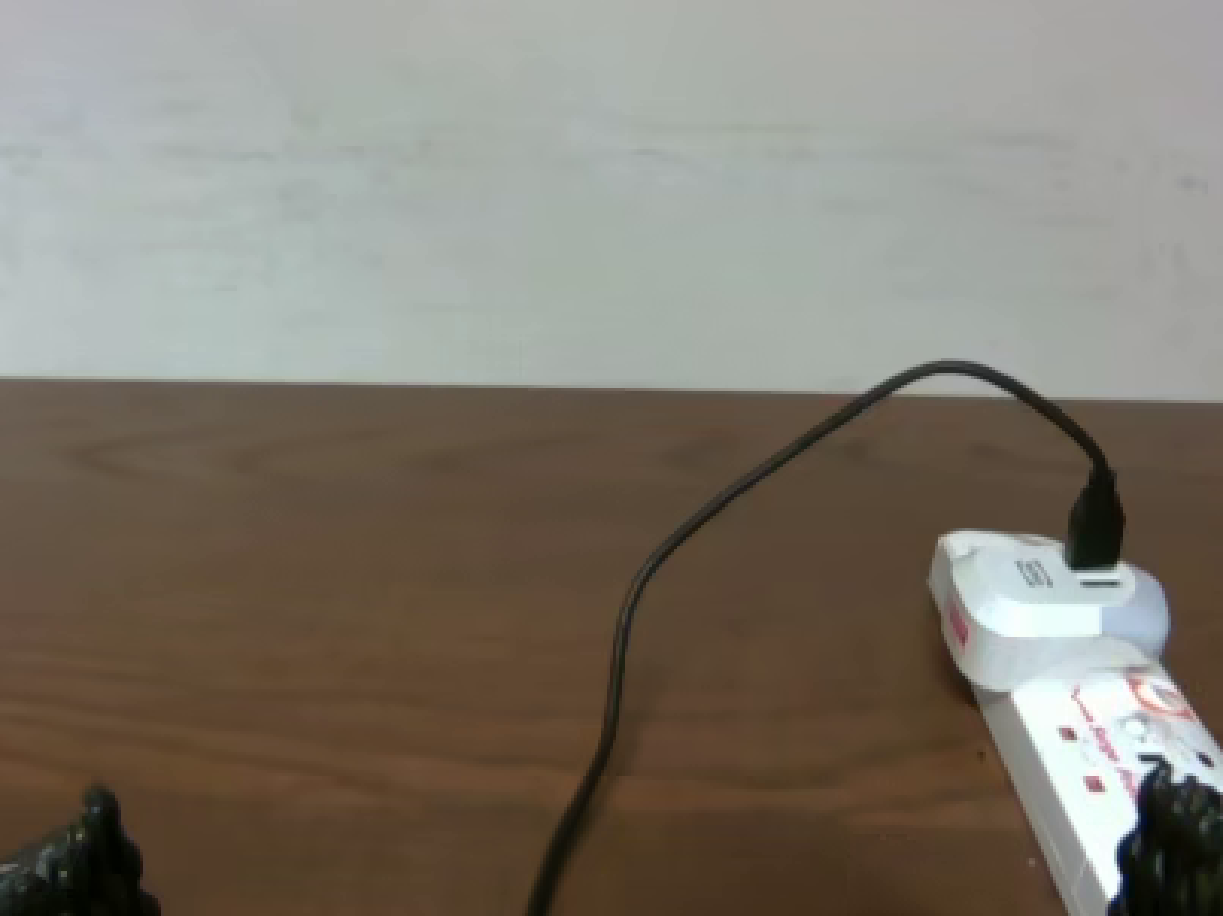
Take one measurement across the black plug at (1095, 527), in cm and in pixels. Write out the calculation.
Physical size ≈ 3.4 cm
Edge pixels: (1091, 567), (1102, 468)
Size in pixels = √((1102 - 1091)² + (567 - 468)²) = 100 px
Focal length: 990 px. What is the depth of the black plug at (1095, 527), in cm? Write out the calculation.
Distance = focal length · physical size / size in pixels = 990 · 3.4 / 100 = 33.7 cm
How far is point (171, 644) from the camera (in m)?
0.397
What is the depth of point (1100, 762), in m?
0.292
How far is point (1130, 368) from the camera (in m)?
0.600
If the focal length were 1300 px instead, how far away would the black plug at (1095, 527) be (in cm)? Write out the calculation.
Distance = focal length · physical size / size in pixels = 1300 · 3.4 / 100 = 44.2 cm
